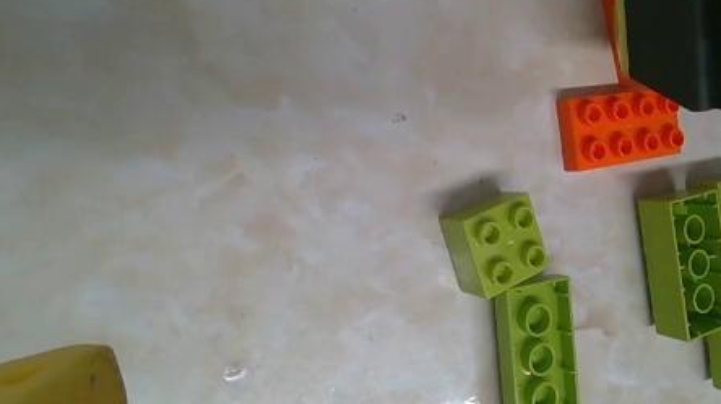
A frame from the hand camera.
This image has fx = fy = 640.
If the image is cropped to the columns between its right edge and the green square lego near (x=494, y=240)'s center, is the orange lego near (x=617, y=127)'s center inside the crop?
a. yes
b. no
a
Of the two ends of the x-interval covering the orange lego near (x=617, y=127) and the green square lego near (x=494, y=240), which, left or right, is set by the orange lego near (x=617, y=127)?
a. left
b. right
b
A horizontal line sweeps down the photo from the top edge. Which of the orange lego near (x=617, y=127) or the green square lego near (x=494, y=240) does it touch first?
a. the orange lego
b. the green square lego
a
